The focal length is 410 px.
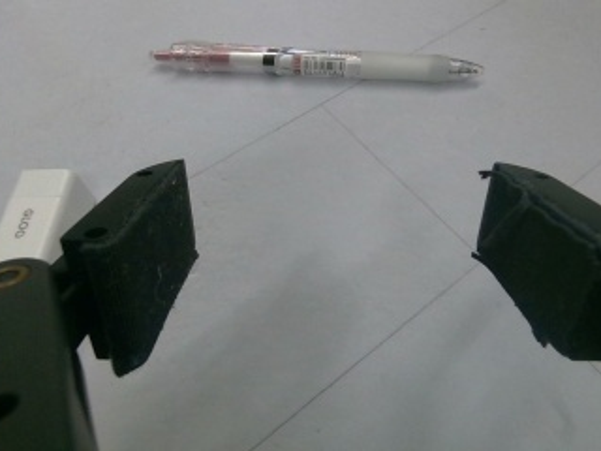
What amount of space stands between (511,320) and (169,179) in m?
0.112

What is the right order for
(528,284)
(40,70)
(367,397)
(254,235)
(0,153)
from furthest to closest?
(40,70), (0,153), (254,235), (367,397), (528,284)

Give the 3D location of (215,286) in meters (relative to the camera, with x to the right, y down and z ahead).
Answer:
(-0.029, 0.021, 0.140)

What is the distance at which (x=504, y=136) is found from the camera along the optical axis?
164mm

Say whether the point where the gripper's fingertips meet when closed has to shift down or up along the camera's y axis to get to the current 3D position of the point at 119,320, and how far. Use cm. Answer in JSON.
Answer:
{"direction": "down", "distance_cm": 2.2}

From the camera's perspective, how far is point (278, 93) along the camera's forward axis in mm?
182

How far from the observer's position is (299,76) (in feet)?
0.612

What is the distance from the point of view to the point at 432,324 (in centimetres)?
13.0

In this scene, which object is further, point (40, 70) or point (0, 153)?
point (40, 70)

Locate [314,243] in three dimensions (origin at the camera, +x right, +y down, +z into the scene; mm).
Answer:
(5, 6, 146)

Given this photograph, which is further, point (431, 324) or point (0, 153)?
point (0, 153)

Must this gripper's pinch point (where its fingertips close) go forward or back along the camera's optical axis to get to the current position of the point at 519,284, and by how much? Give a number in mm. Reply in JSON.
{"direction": "back", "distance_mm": 18}

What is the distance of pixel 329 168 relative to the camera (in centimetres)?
16.1

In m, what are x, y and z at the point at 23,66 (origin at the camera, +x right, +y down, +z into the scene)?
(-0.133, -0.076, 0.197)

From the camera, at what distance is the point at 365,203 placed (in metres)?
0.153

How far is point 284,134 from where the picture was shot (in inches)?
6.71

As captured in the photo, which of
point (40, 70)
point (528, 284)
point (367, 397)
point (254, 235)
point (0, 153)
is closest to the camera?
point (528, 284)

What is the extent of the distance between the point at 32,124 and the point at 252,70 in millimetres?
99

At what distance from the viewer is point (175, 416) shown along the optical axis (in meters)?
0.121

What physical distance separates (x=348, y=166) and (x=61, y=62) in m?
0.149

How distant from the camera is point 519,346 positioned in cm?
12.5

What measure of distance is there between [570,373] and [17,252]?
0.171 m

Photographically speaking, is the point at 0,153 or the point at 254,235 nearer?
the point at 254,235

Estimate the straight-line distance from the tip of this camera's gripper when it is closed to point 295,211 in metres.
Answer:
0.046

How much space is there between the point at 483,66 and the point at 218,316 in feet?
0.518

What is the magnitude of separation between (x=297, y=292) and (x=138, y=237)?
2.69 inches

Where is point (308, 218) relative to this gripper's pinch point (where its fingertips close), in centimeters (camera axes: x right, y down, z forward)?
(-0.4, 0.2, 4.3)
